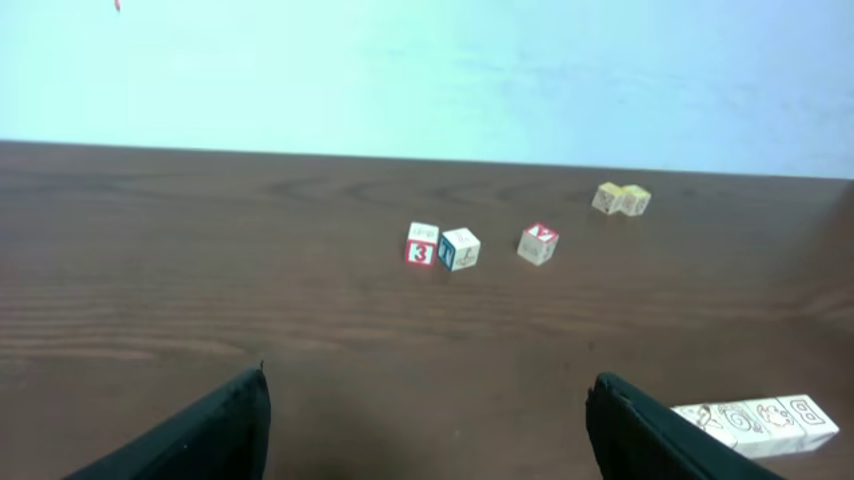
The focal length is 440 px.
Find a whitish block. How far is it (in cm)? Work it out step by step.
Pixel: (538, 242)
Edges: (529, 261), (546, 226)
Size in pixels = √((546 − 529)² + (261 − 226)²) = 39 px
Physical size ≈ 4.1 cm
Distance from the camera = focal length × physical size ÷ size in pixels = 440 × 4.1 ÷ 39 = 46.3 cm
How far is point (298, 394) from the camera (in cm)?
30.4
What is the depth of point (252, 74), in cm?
52.7
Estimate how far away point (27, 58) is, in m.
0.48
